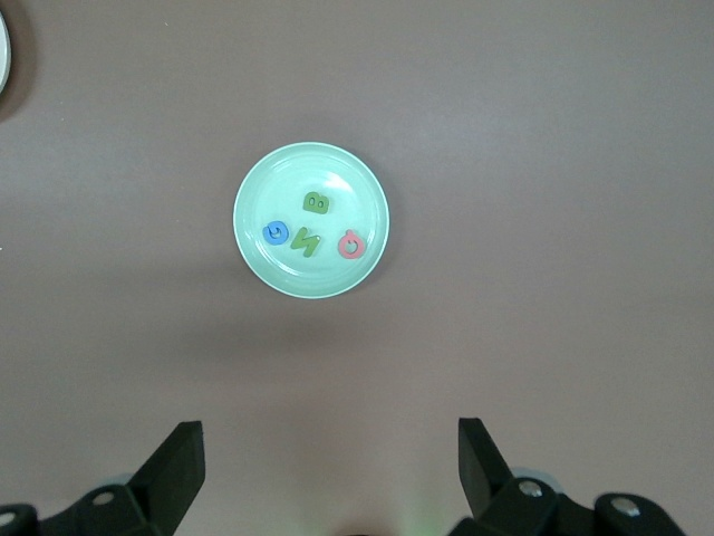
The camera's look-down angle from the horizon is 80 deg.
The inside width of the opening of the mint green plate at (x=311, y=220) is 19 centimetres.
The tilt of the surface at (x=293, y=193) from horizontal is 1 deg.
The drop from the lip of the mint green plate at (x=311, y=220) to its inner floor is 2 centimetres.
